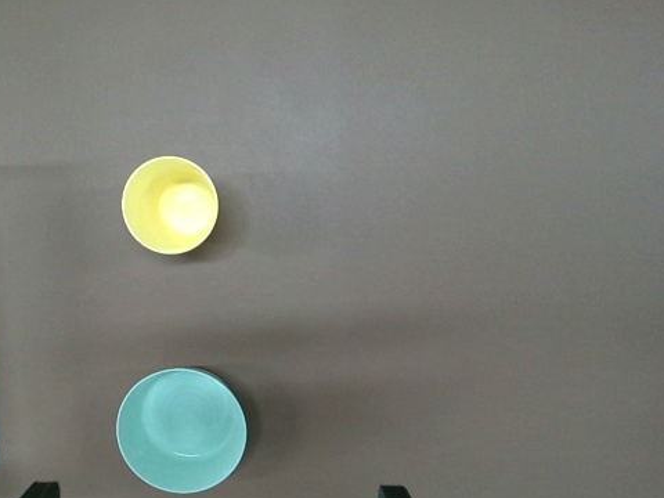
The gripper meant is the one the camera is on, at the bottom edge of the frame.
### Relative to the claw's center line in the wrist camera, how far up or down is the yellow cup seen at (x=170, y=195)? Measure in centimeters. Reply in plain English.
12.1 cm up.

### how far is the yellow cup seen at (x=170, y=195) in front of gripper along the direction its pointing
Measure in centimeters. Reply in plain English.
34.5 cm more.

### For alignment with the yellow cup seen at (x=170, y=195), is a left correction of the hand required?
Yep.

